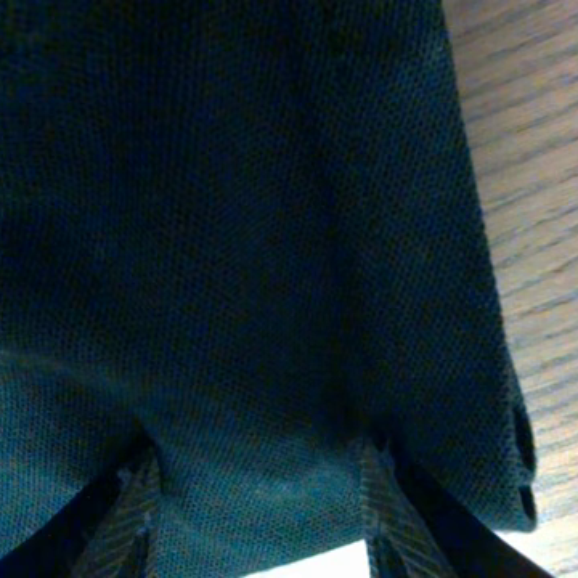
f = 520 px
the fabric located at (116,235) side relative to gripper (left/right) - Left.
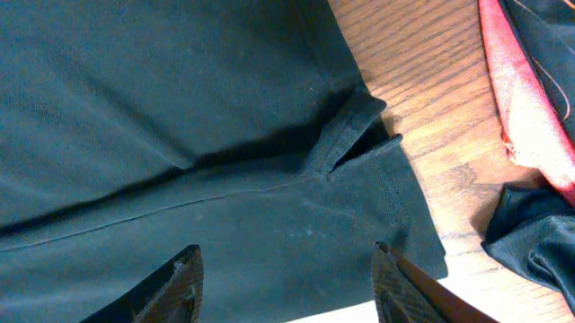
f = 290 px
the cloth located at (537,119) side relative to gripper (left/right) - Right.
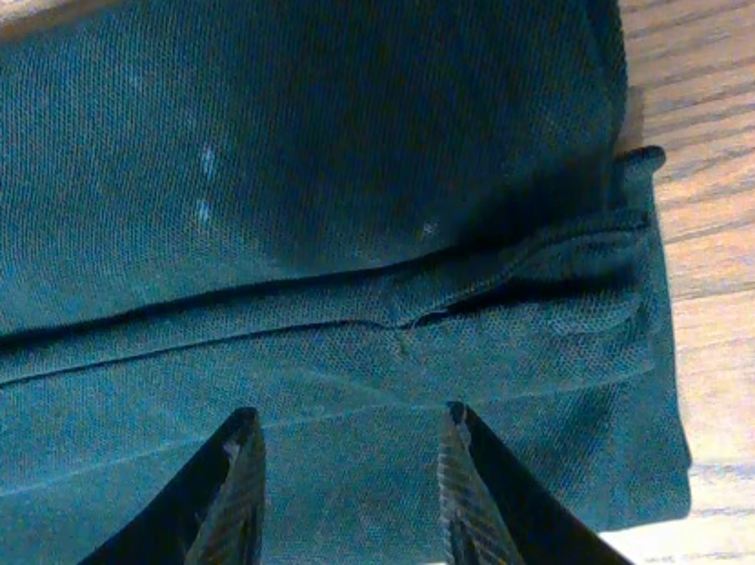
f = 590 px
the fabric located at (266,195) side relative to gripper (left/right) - Left.
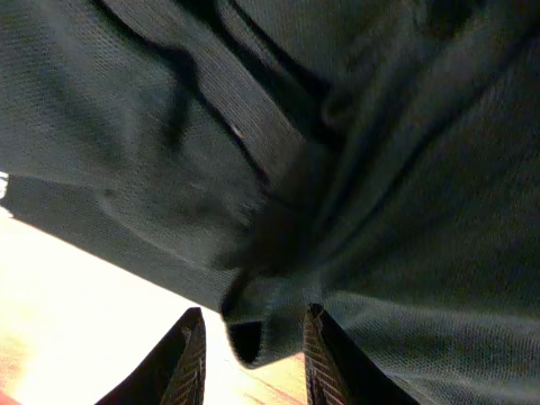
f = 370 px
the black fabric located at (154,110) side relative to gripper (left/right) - Left.
